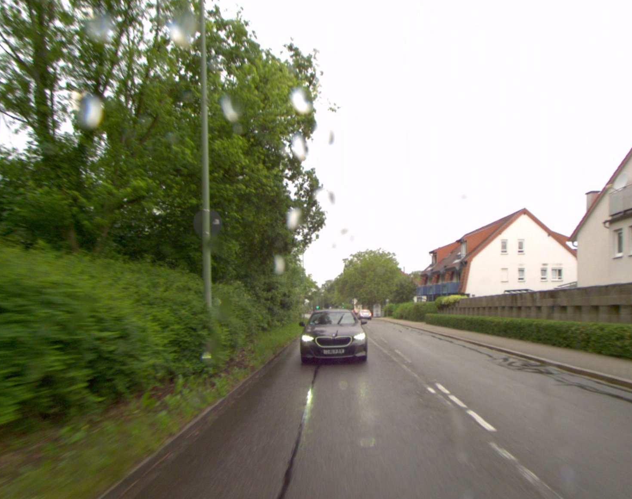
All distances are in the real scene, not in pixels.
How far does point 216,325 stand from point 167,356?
121 cm

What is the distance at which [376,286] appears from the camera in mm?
74575

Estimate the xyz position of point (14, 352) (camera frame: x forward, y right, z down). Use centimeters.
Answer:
(359, -271, 94)

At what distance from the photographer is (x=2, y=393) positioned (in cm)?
362

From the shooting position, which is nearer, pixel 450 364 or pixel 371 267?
pixel 450 364

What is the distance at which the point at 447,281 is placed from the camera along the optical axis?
43640 mm

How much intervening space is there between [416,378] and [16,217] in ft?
35.1

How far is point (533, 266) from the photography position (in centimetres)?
3857

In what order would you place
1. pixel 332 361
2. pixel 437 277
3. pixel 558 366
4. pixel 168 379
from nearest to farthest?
pixel 168 379
pixel 558 366
pixel 332 361
pixel 437 277

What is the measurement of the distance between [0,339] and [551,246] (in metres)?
44.1

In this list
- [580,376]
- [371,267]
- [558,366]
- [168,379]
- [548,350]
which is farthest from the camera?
[371,267]

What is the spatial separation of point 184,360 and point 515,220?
3912 centimetres

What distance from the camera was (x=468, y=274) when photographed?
38.3 metres

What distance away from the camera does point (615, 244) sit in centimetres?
1888

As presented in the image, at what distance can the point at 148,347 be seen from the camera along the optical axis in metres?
6.19

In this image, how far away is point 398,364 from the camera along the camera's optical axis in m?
10.4

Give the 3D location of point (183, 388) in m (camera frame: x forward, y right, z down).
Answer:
(6.96, -2.40, 2.54)

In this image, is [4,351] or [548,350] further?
[548,350]

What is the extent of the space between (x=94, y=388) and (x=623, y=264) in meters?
22.0

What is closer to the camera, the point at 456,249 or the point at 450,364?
the point at 450,364

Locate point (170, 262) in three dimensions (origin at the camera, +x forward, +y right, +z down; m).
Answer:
(12.64, -4.52, 0.48)

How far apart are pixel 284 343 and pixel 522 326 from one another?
32.1 feet

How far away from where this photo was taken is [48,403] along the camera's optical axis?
4.29m
